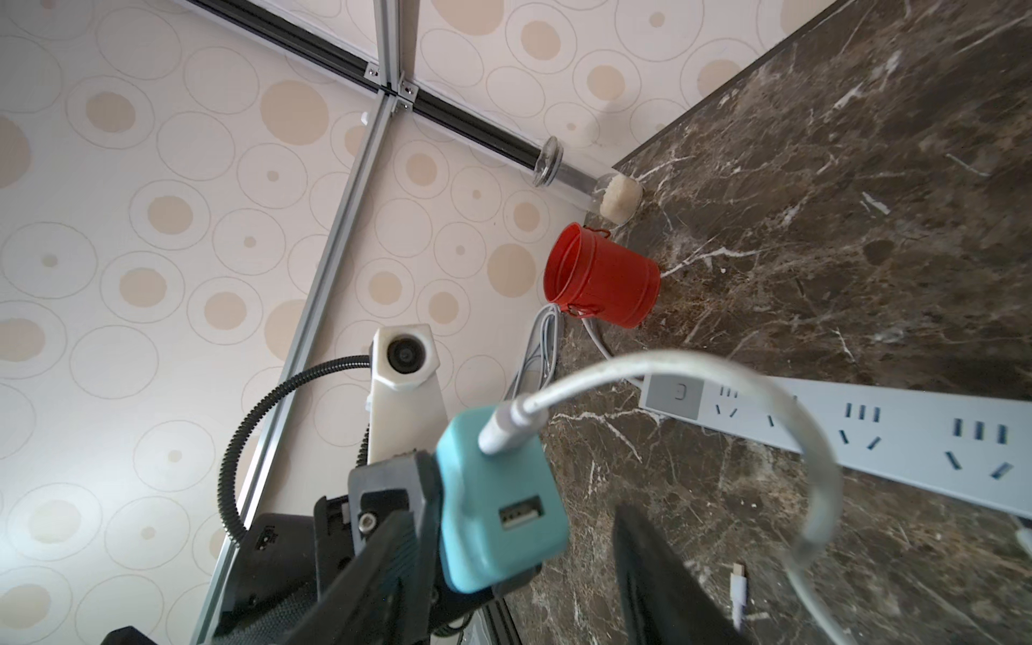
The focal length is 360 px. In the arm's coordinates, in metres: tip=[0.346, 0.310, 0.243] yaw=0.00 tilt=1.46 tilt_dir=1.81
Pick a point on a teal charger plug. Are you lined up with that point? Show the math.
Teal charger plug: at (503, 514)
Where the gripper would land if lowered vertically: (516, 526)
Gap right in the picture ≈ 0.002 m
Gap up in the picture ≈ 0.001 m
Picture right, in the arm's axes = (cos(yaw), sin(yaw)) = (cos(0.00), sin(0.00)) = (1.000, 0.000)
Picture up, in the arm's axes = (-sin(yaw), cos(yaw)) = (0.000, 1.000)
Move = gap right * picture right + gap up * picture up = 0.002 * (1.000, 0.000) + 0.001 * (0.000, 1.000) = (0.002, 0.001) m
Goal = tip + move = (0.346, 0.310) + (0.002, 0.001) = (0.348, 0.311) m
Length of the move = sqrt(0.002^2 + 0.001^2) = 0.002 m
Lined up (within 0.02 m)? 0.002 < 0.02, so yes
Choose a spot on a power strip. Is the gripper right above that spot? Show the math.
Power strip: at (908, 422)
Where the gripper would land if lowered vertically: (516, 526)
Gap right in the picture ≈ 0.033 m
Gap up in the picture ≈ 0.067 m
Picture right, in the arm's axes = (cos(yaw), sin(yaw)) = (cos(0.00), sin(0.00)) = (1.000, 0.000)
Picture up, in the arm's axes = (-sin(yaw), cos(yaw)) = (0.000, 1.000)
Move = gap right * picture right + gap up * picture up = 0.033 * (1.000, 0.000) + 0.067 * (0.000, 1.000) = (0.033, 0.067) m
Goal = tip + move = (0.346, 0.310) + (0.033, 0.067) = (0.379, 0.377) m
Length of the move = sqrt(0.033^2 + 0.067^2) = 0.075 m
Lined up (within 0.02 m)? 0.075 >= 0.02, so no
